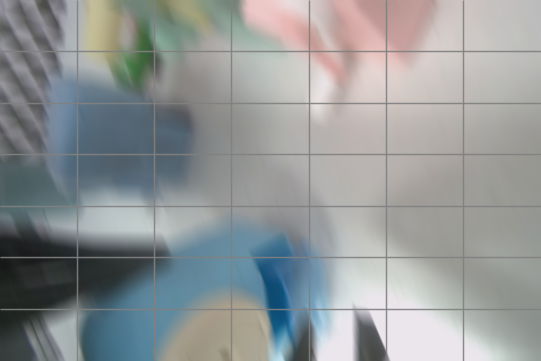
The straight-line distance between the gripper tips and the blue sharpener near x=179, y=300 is 60 mm.
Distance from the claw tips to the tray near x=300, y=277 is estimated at 45 mm.
